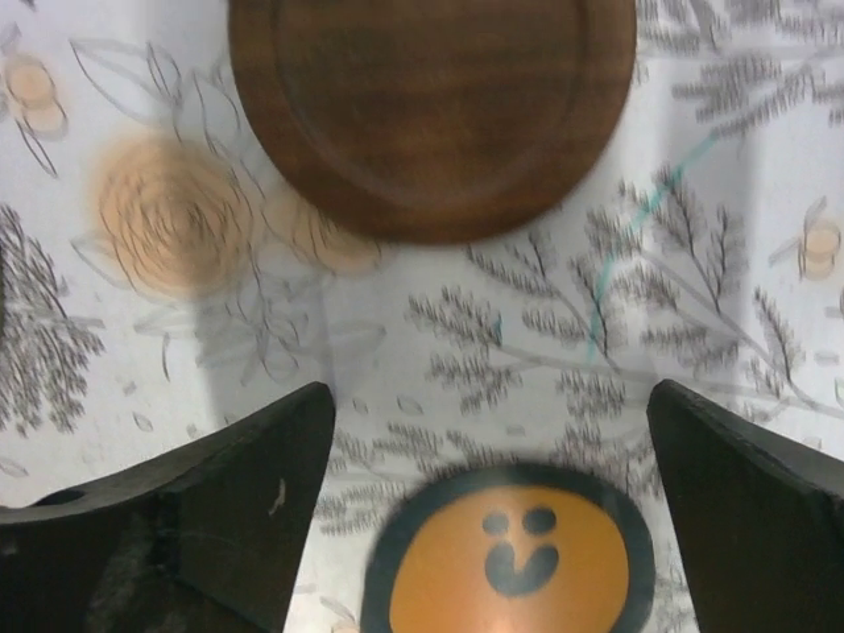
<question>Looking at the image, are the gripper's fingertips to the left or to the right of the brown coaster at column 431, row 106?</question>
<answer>right</answer>
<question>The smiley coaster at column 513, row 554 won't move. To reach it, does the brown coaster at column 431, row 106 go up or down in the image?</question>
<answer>down</answer>
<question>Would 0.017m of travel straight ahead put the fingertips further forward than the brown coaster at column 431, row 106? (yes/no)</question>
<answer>no</answer>
